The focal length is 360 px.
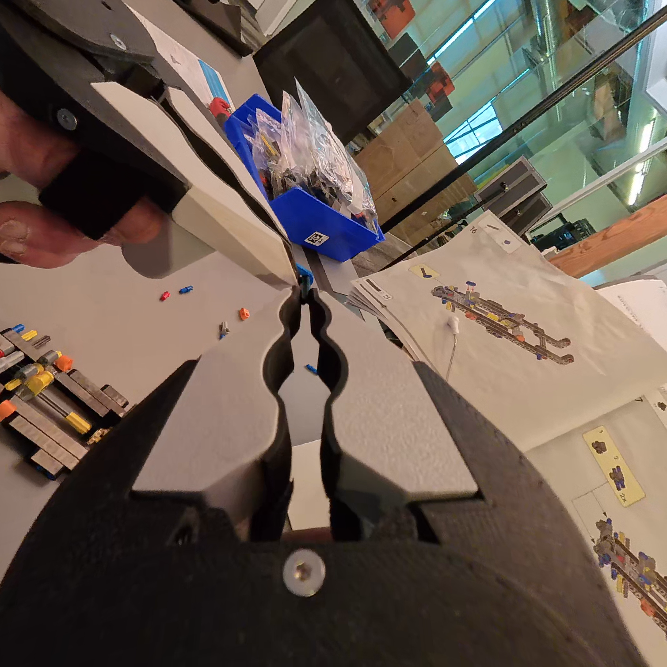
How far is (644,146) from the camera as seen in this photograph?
397.0 centimetres

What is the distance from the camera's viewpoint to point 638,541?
11.53 inches

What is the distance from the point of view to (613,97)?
13.783 ft

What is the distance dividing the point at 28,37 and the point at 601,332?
412 mm

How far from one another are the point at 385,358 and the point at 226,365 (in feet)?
0.14

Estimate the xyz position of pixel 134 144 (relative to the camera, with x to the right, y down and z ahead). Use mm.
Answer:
(-63, -59, 104)

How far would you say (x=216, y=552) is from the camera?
51 millimetres

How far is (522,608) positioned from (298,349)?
45.4 cm

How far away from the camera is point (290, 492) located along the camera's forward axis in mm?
354

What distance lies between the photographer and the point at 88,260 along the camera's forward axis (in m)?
0.31

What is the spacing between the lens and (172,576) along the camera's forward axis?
0.157 ft

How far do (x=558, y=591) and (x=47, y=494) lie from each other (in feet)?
0.90

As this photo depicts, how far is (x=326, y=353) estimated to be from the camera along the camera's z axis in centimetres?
10.4

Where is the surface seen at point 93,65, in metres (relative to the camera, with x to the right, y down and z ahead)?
(-0.080, -0.088, 0.109)

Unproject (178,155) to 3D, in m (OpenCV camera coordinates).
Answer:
(-0.056, -0.063, 0.121)

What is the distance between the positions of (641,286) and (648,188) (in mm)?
5150

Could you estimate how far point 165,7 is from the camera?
0.76 m

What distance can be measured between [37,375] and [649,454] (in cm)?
46.9
